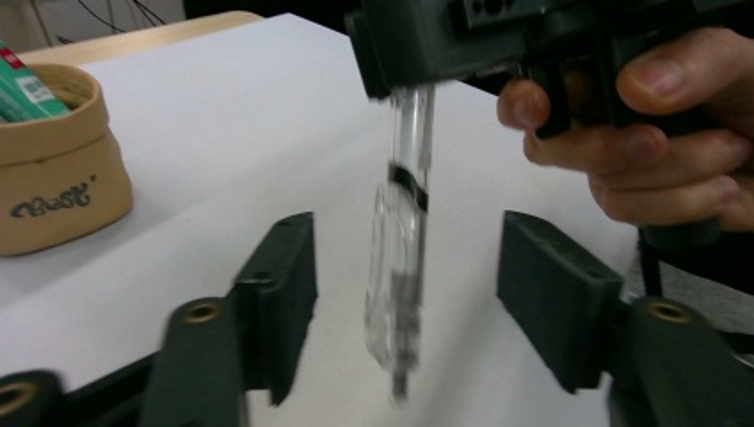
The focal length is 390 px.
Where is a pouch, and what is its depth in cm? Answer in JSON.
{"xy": [54, 168], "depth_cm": 18.9}
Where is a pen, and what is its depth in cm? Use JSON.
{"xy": [401, 248], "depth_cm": 10.3}
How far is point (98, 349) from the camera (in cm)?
18.0
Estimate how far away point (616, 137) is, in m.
0.137
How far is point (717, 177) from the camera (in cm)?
14.1
